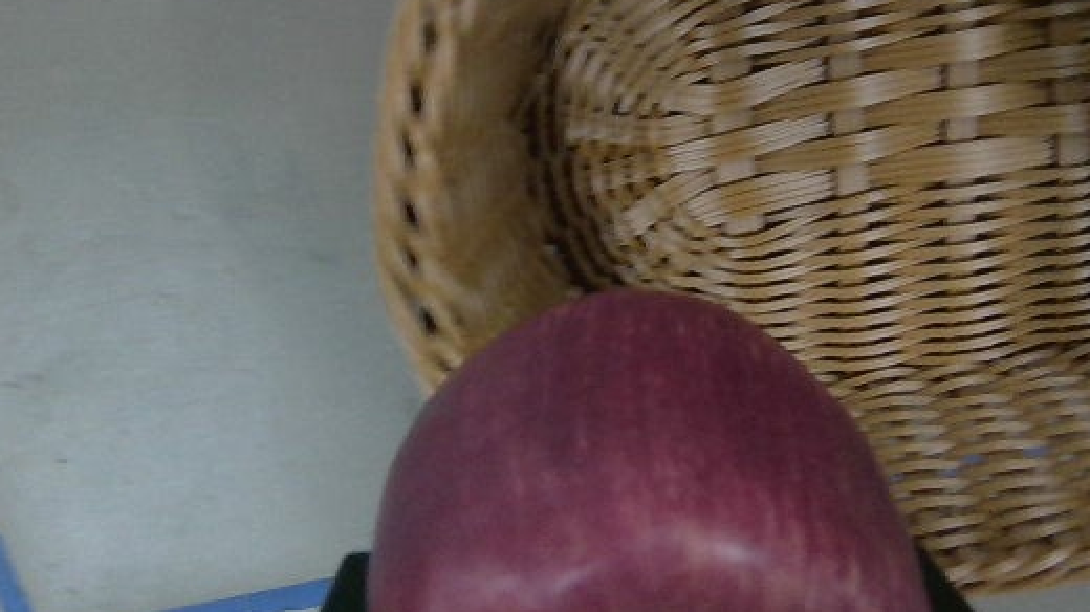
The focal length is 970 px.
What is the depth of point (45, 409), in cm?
30.5
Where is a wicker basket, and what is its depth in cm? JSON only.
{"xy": [797, 28], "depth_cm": 27.3}
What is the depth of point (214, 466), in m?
0.313
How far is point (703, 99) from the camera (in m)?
0.276
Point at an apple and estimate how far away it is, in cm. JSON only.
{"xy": [644, 539], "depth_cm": 12.4}
